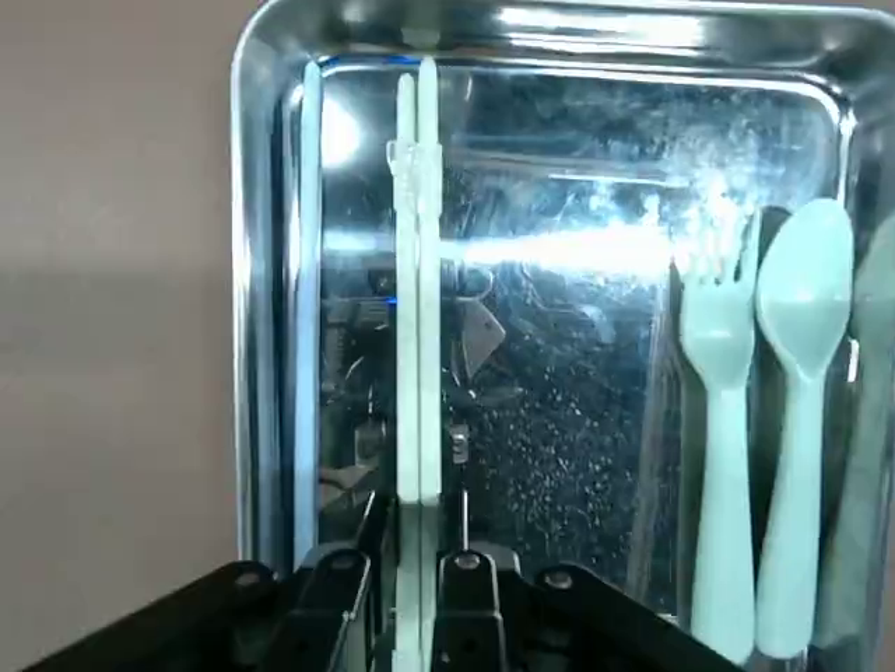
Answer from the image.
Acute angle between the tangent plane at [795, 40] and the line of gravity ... 19°
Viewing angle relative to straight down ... 4°
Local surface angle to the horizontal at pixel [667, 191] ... 4°
